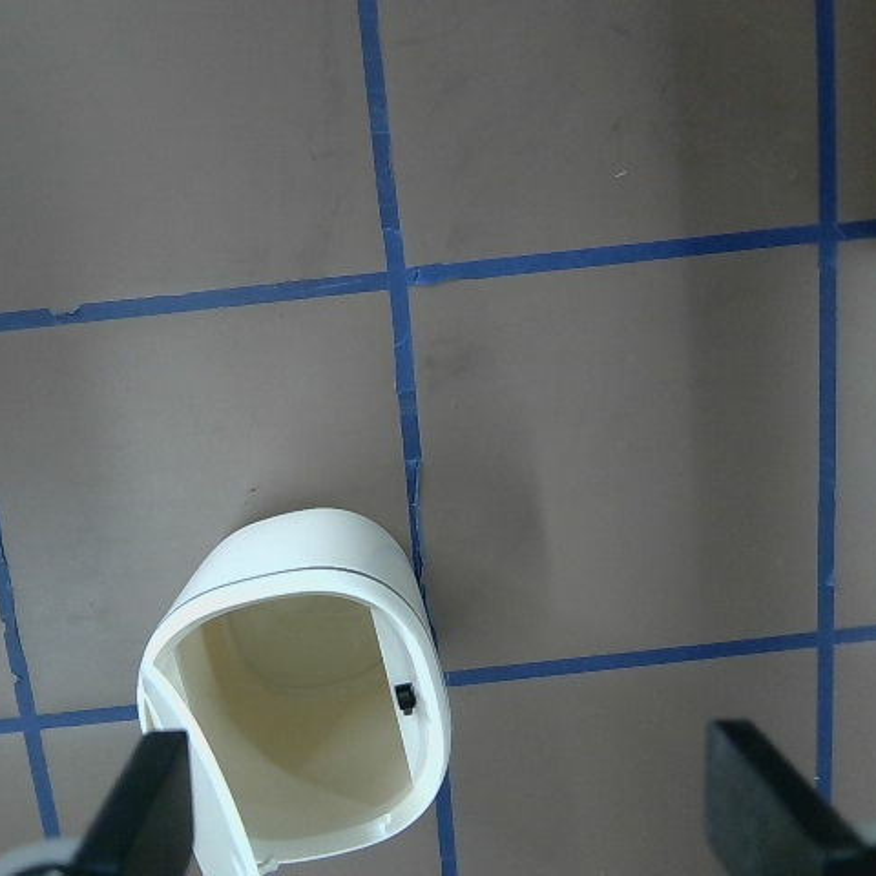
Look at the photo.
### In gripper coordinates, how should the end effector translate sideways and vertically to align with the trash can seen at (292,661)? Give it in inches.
2.5 in left / 4.0 in down.

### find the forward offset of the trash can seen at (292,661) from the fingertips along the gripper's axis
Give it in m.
0.322 m.

